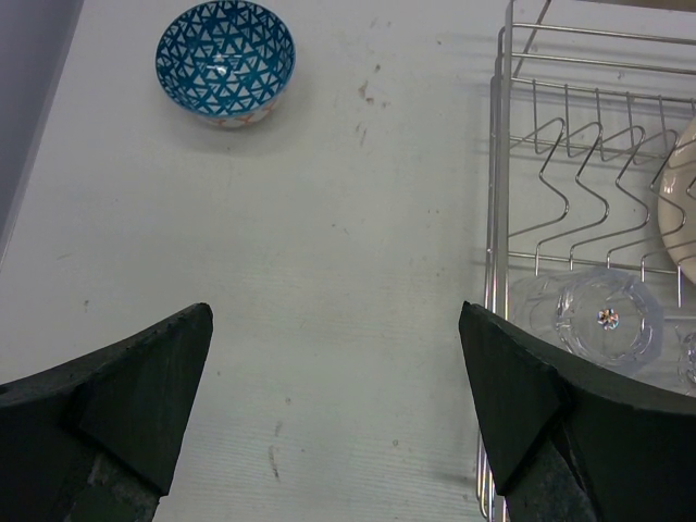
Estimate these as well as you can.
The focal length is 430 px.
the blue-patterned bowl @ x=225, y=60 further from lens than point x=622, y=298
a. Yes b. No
a
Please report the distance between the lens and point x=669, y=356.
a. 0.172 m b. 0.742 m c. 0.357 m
c
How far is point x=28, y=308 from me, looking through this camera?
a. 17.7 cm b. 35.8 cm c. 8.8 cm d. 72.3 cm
b
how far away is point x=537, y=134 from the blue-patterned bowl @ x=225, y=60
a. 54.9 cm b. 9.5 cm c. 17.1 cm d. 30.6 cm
d
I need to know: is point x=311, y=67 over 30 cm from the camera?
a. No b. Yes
b
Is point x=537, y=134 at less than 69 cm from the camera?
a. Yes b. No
a
